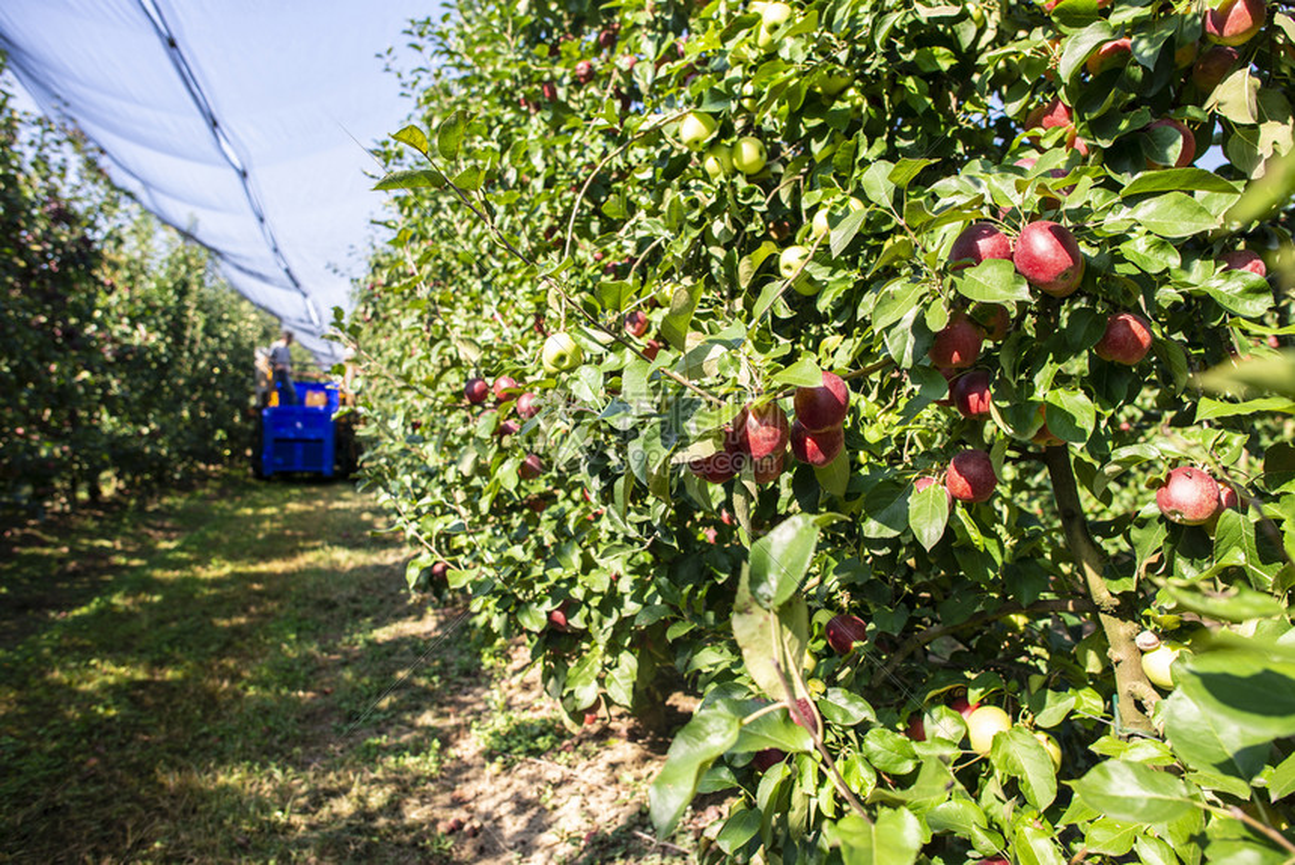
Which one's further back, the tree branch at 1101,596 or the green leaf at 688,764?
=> The tree branch is more distant.
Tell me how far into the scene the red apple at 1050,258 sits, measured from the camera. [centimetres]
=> Estimated at 73 centimetres.
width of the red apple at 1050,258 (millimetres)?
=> My estimate is 77 millimetres.
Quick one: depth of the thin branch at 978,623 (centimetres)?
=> It's roughly 101 centimetres from the lens.
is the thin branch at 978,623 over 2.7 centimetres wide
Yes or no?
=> no
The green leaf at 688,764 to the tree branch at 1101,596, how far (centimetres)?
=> Roughly 64 centimetres in a straight line.
